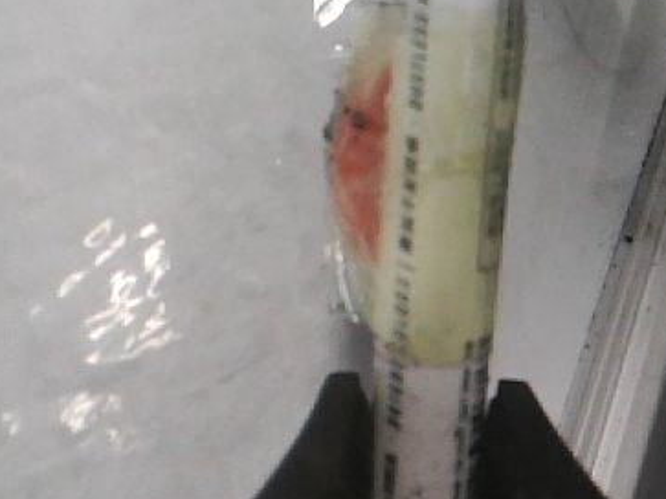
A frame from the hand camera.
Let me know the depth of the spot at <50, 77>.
The distance from the camera to the spot at <50, 77> is 15.1 cm.

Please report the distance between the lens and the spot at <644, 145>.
The z-distance from the camera to the spot at <644, 145> is 20.0 cm.

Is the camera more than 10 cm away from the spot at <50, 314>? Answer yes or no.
Yes

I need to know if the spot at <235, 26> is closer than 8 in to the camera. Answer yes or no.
Yes

